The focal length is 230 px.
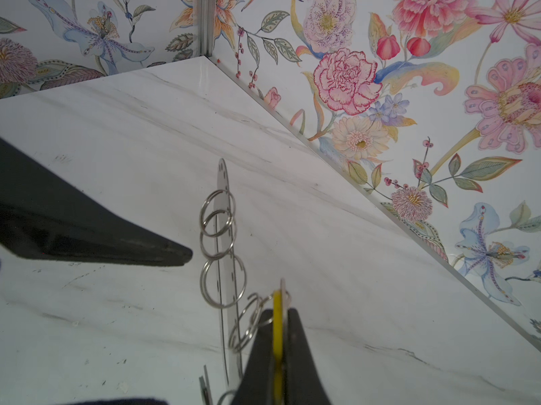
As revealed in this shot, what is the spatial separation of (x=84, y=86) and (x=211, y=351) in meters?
0.560

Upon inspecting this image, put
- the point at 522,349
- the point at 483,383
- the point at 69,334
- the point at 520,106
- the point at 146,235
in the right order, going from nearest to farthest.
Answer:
the point at 146,235, the point at 69,334, the point at 520,106, the point at 483,383, the point at 522,349

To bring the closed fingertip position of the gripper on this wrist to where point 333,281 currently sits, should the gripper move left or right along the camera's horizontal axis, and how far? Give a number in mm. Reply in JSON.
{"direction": "right", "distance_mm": 112}

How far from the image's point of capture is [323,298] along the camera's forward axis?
0.395 metres

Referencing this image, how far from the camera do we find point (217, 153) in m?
0.497

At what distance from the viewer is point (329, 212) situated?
0.497 meters

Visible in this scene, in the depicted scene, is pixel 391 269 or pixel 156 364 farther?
pixel 391 269

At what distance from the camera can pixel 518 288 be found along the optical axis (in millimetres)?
478

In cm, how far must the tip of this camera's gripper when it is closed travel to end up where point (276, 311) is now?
1.4

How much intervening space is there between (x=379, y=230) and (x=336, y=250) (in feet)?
0.440

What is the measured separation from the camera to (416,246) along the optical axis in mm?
512

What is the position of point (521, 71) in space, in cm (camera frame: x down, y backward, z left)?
(-18.8, -32.4, -38.4)

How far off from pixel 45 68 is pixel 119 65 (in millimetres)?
146

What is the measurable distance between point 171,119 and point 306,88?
33.6cm

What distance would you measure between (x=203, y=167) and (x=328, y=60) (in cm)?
36.2

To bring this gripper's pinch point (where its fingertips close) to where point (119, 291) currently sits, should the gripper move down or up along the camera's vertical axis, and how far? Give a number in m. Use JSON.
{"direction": "down", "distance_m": 0.068}

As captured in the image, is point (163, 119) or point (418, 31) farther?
point (163, 119)

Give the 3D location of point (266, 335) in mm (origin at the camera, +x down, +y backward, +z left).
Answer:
(42, -78, 1)

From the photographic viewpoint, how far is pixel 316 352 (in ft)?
1.149

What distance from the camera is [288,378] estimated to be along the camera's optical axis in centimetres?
6.3

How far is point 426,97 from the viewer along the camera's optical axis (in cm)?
41.8

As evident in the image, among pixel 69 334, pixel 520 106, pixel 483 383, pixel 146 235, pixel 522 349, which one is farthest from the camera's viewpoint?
pixel 522 349

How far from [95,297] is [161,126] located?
1.074 ft

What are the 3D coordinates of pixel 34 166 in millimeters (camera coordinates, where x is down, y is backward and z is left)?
(-11, -75, 76)

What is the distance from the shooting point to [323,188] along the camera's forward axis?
1.728 ft

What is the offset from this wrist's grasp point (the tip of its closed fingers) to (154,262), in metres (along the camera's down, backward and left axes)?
(-0.021, -0.011, 0.055)

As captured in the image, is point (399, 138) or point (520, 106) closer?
point (520, 106)
